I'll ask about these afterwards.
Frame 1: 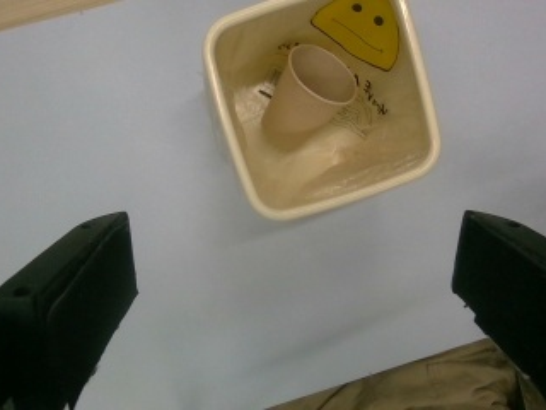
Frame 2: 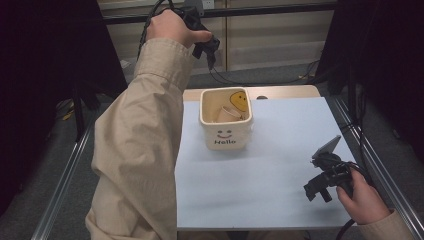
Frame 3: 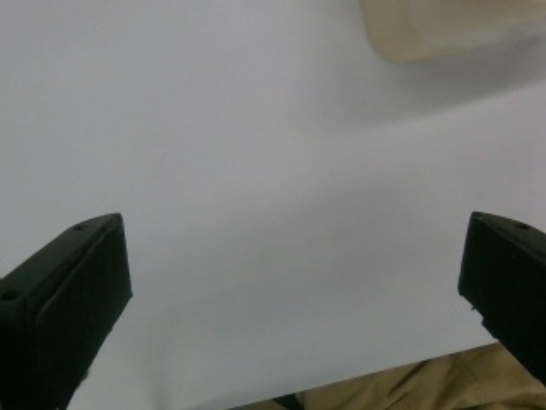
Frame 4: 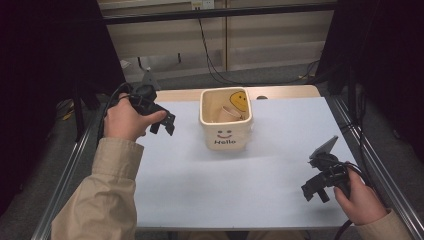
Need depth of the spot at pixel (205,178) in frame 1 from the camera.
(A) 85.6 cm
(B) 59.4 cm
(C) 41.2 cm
C
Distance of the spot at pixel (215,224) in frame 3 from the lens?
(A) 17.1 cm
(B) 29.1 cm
B
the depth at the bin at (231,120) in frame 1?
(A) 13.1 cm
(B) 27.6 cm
B
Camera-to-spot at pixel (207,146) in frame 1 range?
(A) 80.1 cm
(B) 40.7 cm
B
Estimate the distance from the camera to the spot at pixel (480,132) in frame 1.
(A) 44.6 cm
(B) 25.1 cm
A
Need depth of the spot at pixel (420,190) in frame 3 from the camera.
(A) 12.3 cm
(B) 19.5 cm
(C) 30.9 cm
C
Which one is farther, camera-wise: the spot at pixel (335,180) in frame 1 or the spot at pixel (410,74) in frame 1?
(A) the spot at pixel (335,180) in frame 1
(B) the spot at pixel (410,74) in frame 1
A
